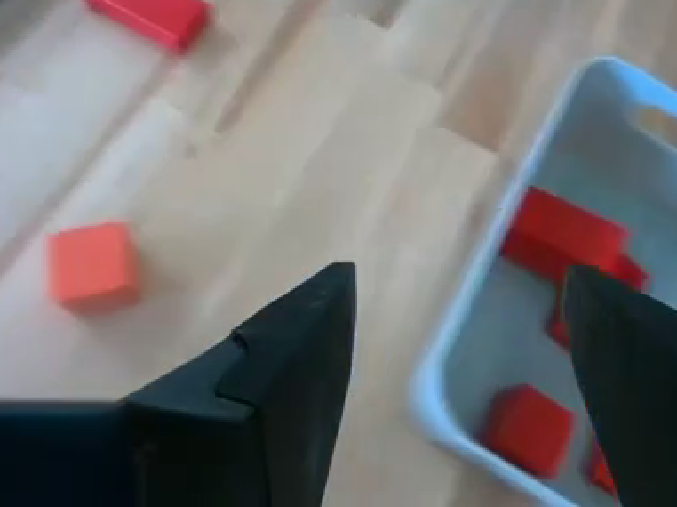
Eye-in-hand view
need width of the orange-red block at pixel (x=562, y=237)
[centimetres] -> My estimate is 5 centimetres.
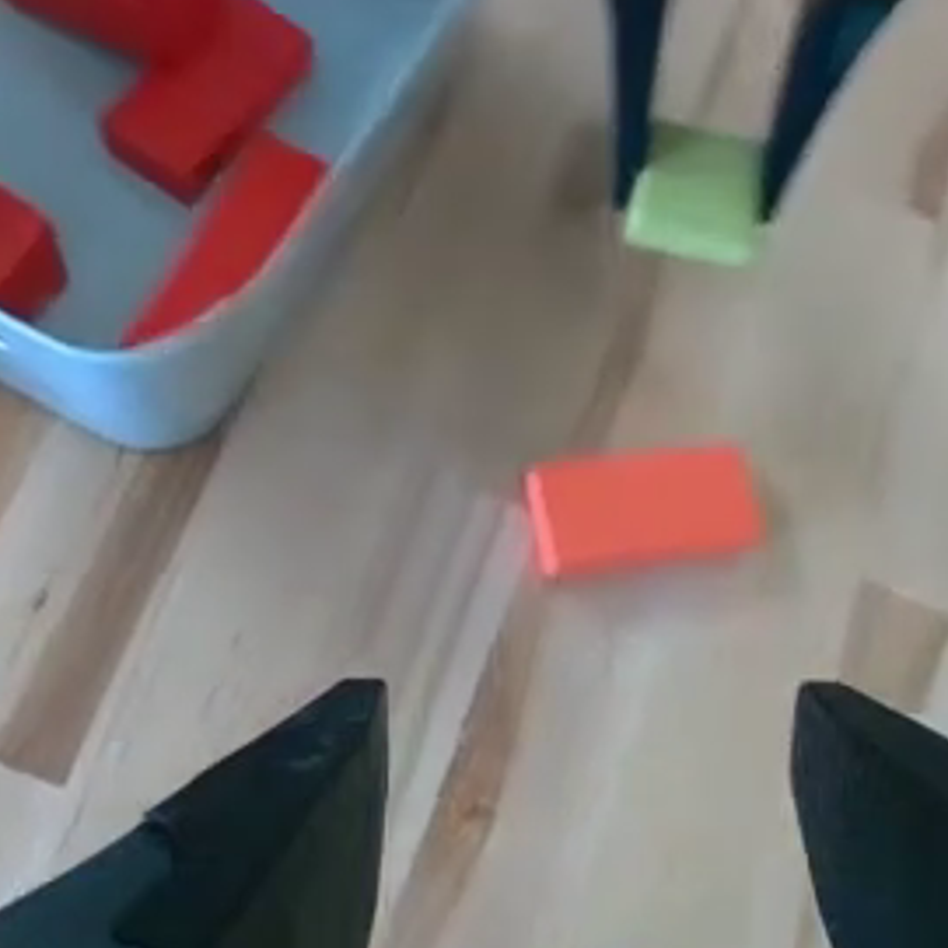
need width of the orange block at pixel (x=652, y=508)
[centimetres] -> My estimate is 3 centimetres.
